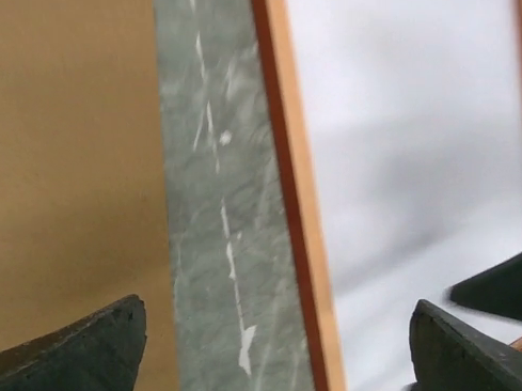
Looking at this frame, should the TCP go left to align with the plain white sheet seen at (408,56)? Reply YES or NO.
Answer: NO
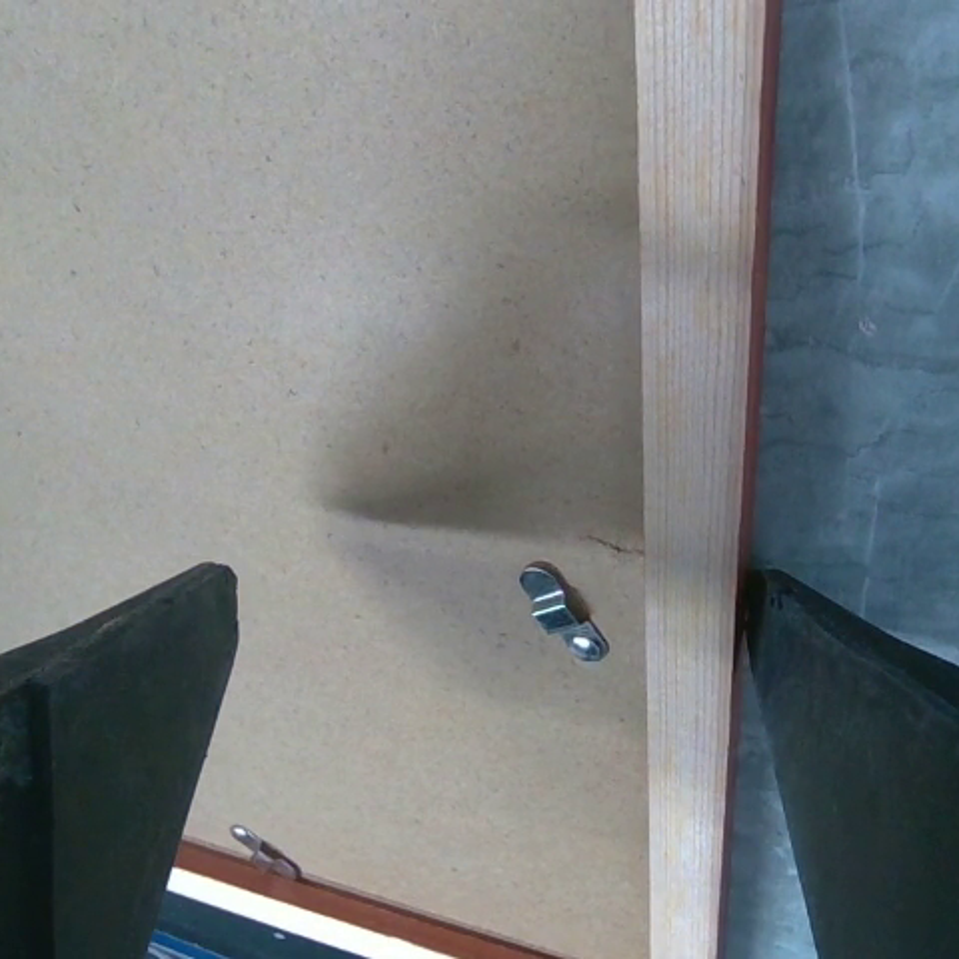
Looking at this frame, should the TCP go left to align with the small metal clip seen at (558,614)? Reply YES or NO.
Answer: NO
